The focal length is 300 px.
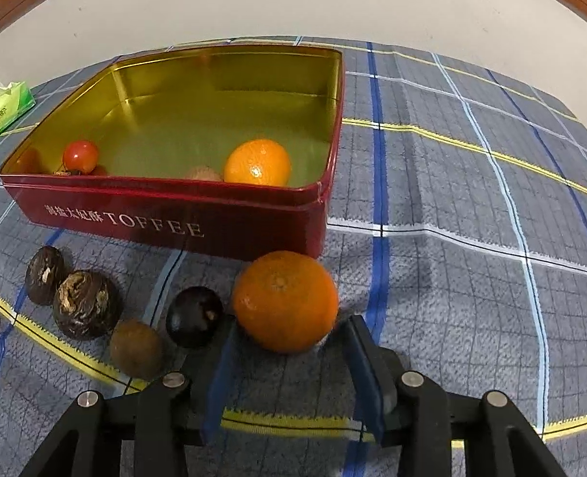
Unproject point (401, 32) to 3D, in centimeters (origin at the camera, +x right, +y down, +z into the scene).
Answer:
(20.5, -39.2, 43.9)

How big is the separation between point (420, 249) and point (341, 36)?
19.85 inches

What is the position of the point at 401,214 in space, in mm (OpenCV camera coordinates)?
(63, -14, 165)

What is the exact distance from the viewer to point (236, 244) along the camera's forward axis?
0.14 metres

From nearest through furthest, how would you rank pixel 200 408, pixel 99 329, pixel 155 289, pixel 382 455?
1. pixel 200 408
2. pixel 382 455
3. pixel 99 329
4. pixel 155 289

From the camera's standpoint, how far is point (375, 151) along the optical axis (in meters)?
0.20

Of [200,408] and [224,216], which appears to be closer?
[200,408]

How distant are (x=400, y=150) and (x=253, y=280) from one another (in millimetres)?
155

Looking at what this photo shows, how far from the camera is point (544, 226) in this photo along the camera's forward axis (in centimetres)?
16.3

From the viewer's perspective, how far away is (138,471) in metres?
0.04

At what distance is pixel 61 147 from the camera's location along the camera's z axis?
0.639ft

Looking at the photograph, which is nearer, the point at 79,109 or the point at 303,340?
the point at 303,340

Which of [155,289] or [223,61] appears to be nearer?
[155,289]

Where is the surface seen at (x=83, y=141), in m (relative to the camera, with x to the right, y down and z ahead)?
(-0.160, -0.075, 0.178)

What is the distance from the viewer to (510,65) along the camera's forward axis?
0.42 metres

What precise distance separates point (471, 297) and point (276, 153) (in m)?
0.13

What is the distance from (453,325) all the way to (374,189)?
9.4 cm

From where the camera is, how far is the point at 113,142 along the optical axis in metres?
0.22

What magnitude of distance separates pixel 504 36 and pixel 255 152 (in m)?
0.62

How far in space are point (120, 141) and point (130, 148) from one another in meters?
0.02

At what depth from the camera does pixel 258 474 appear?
88mm

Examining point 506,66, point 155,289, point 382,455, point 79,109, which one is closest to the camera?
point 382,455

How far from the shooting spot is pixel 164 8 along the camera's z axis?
1.392ft
